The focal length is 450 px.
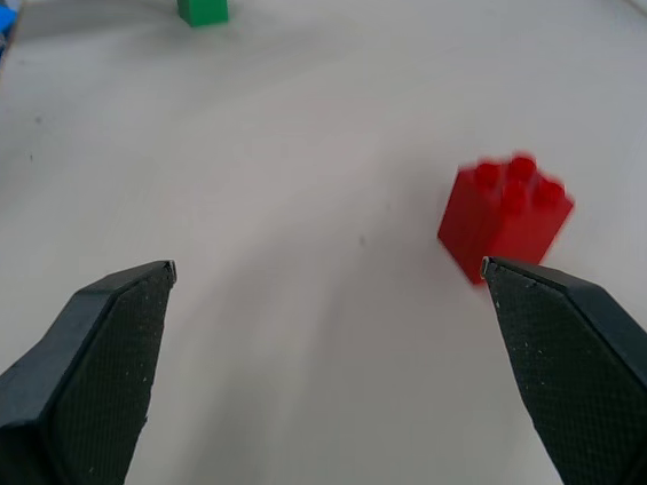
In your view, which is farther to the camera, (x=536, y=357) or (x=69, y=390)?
(x=536, y=357)

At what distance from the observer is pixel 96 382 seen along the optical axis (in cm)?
6.4

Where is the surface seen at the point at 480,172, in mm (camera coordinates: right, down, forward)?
(60, -27, 175)

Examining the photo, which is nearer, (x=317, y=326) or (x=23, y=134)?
(x=317, y=326)

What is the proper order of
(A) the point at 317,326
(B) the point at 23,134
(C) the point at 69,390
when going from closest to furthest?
1. (C) the point at 69,390
2. (A) the point at 317,326
3. (B) the point at 23,134

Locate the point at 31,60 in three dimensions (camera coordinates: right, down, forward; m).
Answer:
(-0.210, -0.131, 0.314)

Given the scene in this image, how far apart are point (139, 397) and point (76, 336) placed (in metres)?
0.020

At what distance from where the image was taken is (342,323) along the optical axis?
0.168 metres

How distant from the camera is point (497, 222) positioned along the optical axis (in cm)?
16.6

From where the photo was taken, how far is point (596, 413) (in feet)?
0.220

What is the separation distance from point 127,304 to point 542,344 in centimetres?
7.3

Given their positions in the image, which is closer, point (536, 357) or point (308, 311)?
point (536, 357)

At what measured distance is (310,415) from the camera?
0.470ft

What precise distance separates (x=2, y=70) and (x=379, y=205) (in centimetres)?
28.0

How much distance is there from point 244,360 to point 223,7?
30.6 centimetres

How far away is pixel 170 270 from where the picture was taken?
0.100m

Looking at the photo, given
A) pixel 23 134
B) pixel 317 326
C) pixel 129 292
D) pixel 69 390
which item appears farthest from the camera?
pixel 23 134

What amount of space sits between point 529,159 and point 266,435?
142mm

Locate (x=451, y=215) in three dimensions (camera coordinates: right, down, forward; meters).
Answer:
(0.054, -0.011, 0.192)

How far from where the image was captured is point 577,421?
0.071m

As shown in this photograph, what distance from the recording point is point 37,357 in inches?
2.39

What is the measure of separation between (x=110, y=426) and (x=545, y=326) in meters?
0.073

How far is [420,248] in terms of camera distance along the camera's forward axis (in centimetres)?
19.8
